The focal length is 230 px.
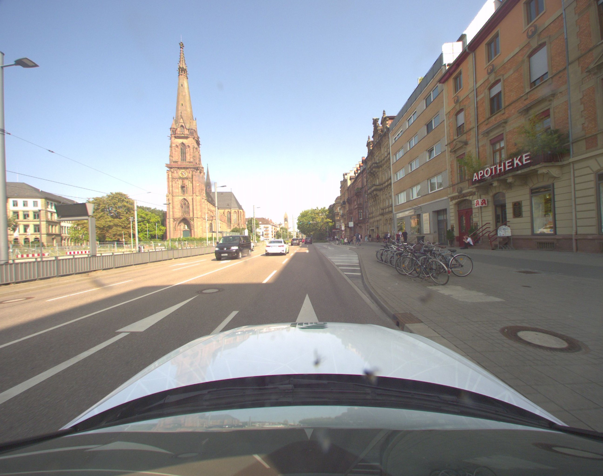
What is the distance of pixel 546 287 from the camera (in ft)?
18.2

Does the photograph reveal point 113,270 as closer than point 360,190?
Yes

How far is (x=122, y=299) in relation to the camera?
5874 millimetres

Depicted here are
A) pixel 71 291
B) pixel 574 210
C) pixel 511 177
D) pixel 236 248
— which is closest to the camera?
pixel 71 291

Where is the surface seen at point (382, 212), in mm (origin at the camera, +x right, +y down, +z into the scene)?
(13194, -4208, 38956)

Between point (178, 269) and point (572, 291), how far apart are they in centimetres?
1529

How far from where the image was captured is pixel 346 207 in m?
73.9

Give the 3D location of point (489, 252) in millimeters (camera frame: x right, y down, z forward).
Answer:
(10913, 926, 13381)

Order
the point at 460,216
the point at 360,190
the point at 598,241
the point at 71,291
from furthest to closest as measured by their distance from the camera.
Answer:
the point at 360,190 > the point at 460,216 > the point at 598,241 > the point at 71,291

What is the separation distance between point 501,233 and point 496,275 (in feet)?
31.4

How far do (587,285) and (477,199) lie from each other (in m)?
13.6

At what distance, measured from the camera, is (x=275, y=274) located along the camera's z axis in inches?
372

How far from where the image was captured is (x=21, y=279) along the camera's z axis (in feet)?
28.9

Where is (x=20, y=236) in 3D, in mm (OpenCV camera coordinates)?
(-95952, -234, 75971)

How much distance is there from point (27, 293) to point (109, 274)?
3.86 metres

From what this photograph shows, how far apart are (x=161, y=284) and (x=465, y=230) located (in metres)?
21.9

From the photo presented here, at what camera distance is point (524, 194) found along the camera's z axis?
13602 millimetres

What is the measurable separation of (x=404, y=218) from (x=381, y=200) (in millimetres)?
9344

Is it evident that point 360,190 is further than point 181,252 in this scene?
Yes

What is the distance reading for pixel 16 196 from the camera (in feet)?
247

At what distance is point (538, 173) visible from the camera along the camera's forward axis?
11.8 m

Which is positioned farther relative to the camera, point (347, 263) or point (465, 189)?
point (465, 189)

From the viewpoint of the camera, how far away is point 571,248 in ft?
37.1
